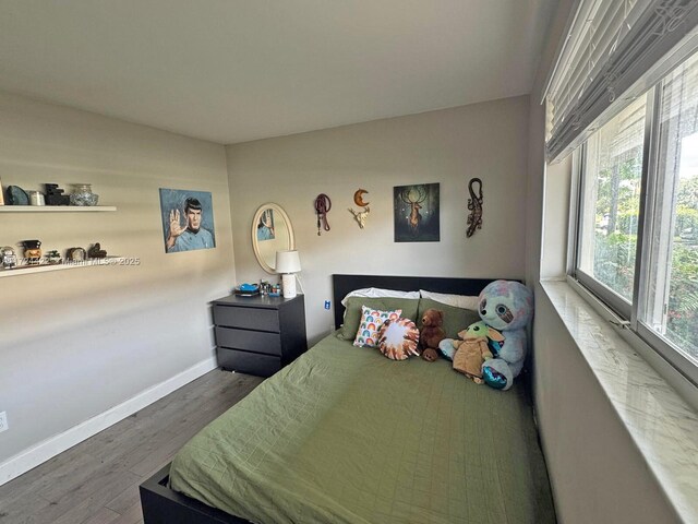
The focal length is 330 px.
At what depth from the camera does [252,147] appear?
3.41 m

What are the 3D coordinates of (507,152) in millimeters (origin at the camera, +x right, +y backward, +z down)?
(1194, -2506, -825)

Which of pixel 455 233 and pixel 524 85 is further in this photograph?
pixel 455 233

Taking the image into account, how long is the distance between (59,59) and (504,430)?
277 cm

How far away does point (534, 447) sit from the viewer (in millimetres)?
1433

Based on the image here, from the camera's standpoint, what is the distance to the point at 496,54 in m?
1.78

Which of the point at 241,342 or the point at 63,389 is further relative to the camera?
the point at 241,342

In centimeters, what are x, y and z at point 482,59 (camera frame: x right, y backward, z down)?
(74, -184, -112)

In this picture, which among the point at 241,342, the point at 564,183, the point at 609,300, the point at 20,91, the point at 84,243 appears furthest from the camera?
the point at 241,342

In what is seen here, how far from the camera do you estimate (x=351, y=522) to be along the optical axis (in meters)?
1.09

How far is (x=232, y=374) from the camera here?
3254mm

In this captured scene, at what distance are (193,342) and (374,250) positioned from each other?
1942 mm

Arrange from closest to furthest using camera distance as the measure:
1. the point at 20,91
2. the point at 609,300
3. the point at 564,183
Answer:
the point at 609,300
the point at 564,183
the point at 20,91

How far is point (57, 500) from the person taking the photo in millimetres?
1842

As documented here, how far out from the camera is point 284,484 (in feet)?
4.11

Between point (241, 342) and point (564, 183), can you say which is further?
point (241, 342)

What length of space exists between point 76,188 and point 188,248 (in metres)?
1.01

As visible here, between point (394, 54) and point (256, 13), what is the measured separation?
28.6 inches

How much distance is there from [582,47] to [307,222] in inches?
99.0

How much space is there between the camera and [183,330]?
310cm

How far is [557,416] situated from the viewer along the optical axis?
1168 mm

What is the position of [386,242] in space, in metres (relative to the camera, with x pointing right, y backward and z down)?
(0.33, -2.96, -0.17)

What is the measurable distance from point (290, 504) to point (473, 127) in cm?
264
